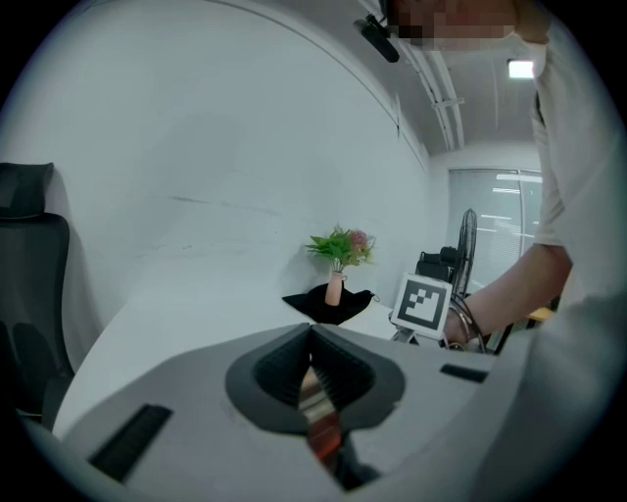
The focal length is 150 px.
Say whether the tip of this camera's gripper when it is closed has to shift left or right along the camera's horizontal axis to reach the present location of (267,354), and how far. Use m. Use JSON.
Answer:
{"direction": "left", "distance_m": 0.031}

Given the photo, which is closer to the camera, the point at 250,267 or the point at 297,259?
the point at 250,267

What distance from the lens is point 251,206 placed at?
44.2 cm

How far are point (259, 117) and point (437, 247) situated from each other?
2686 millimetres

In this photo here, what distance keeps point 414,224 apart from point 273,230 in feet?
5.363

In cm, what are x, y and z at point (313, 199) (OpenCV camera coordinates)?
(-0.1, -21.2, 58.6)

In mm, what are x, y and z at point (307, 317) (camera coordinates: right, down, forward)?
(-22, 210, 446)

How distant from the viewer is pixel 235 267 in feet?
1.442

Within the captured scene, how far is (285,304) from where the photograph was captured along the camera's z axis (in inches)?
20.12

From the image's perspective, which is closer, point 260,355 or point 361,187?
point 260,355

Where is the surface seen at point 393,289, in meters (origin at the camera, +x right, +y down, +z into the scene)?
(0.772, 0.377, 1.319)

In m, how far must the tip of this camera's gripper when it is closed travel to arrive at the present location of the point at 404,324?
0.112

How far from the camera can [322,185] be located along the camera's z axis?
1.980 ft

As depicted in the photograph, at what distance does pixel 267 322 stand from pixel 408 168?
1.711 m

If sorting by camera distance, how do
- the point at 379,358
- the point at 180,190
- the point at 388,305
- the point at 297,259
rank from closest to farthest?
the point at 379,358 → the point at 180,190 → the point at 297,259 → the point at 388,305

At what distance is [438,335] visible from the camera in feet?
0.412

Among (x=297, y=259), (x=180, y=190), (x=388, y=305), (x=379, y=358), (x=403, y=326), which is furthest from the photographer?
(x=388, y=305)

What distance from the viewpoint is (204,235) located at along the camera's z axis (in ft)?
1.215

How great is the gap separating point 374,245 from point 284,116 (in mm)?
865

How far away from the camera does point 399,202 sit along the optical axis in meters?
1.137

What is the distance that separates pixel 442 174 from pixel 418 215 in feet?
3.984

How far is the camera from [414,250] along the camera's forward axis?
5.325 ft

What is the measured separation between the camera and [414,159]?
1375mm

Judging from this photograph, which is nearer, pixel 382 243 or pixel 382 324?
pixel 382 324

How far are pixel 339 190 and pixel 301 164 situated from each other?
0.229m

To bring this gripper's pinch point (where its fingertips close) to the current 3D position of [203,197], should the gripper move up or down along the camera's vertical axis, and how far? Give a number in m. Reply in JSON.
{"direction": "up", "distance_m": 0.207}

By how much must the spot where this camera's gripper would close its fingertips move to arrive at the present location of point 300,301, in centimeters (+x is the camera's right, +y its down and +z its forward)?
(-5.9, 13.3, 42.0)
